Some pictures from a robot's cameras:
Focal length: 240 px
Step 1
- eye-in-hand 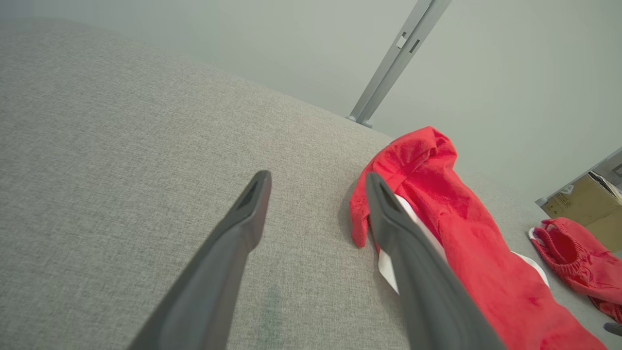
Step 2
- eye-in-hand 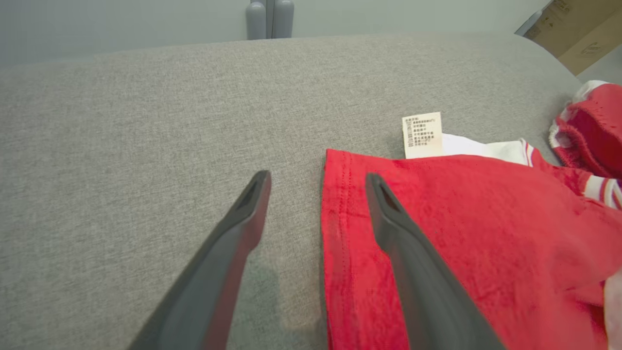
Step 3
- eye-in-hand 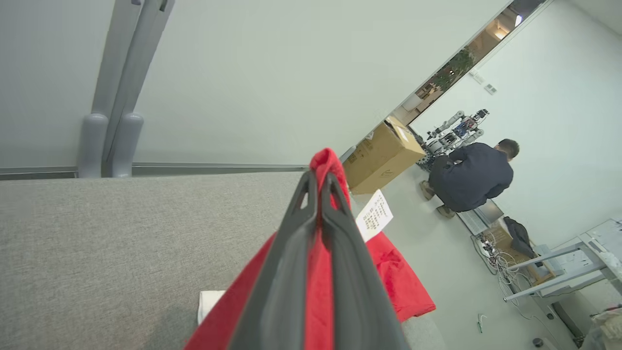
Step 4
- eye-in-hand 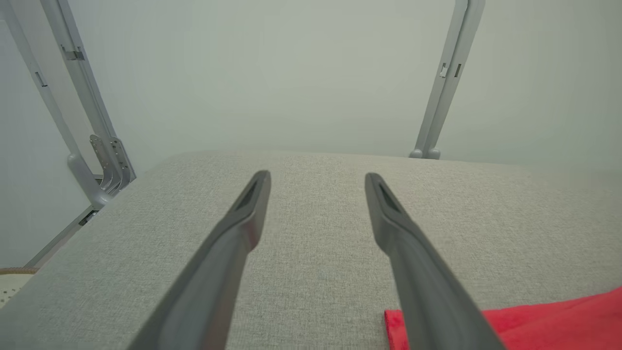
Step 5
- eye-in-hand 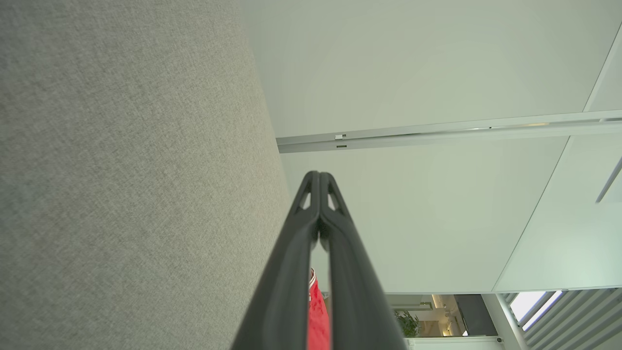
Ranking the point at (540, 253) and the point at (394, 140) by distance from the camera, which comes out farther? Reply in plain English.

My answer is the point at (540, 253).

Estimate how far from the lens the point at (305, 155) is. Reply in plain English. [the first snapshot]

The depth is 10.6 inches.

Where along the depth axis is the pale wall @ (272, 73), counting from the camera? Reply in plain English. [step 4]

24.6 inches.

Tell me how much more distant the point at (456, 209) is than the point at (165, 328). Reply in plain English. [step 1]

I'd say 7.6 inches.

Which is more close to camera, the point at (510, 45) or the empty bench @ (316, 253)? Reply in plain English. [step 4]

I'd say the empty bench @ (316, 253).

